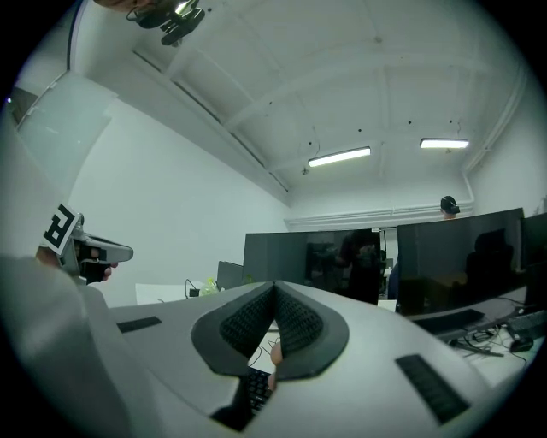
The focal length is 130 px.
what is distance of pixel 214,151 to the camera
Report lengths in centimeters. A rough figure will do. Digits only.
214
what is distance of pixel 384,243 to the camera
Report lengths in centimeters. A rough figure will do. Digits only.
275
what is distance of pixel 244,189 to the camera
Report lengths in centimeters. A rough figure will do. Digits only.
249
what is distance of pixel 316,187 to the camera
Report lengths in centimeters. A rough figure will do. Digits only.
383
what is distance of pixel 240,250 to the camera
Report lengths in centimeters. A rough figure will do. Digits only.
223
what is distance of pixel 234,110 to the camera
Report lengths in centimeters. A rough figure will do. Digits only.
203
